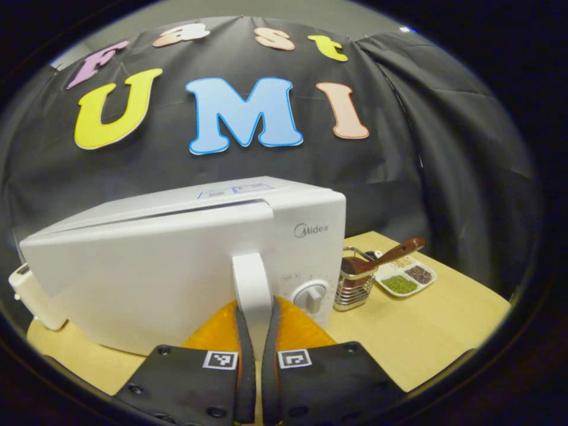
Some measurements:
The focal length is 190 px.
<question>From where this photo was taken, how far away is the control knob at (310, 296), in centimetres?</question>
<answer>18.7</answer>
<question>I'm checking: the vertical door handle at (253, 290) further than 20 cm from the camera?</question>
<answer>No.</answer>
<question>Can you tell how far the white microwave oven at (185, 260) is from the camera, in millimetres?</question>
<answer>130</answer>
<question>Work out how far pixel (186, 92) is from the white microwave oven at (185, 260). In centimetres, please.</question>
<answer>61.4</answer>
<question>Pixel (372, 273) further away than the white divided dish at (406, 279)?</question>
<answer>No.</answer>
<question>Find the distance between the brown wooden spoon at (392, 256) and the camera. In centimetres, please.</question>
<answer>25.8</answer>
